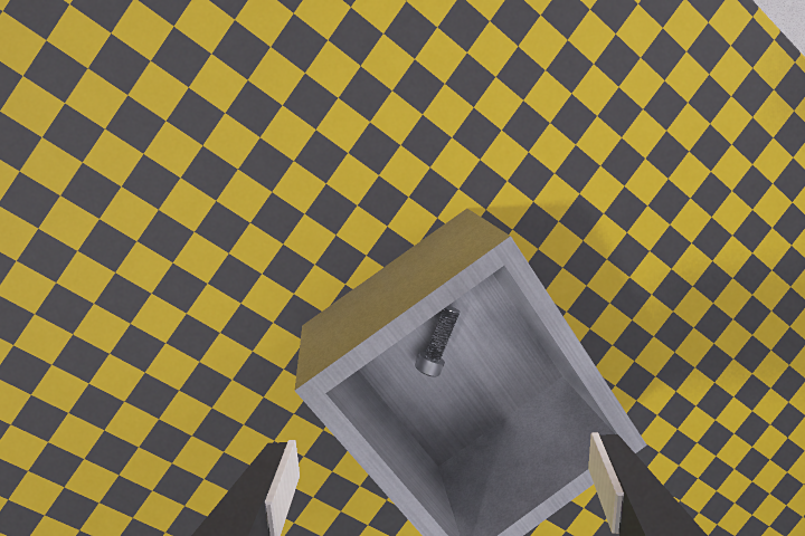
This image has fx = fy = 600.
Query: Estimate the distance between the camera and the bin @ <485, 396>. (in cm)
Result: 28.8
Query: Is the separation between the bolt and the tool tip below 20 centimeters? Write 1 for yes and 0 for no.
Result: 1
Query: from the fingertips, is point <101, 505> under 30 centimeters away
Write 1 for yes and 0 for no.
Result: 1
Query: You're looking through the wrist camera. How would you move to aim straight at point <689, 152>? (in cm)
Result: right: 11.7, up: 6.0
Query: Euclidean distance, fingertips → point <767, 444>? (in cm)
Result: 25.0
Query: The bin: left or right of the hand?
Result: right
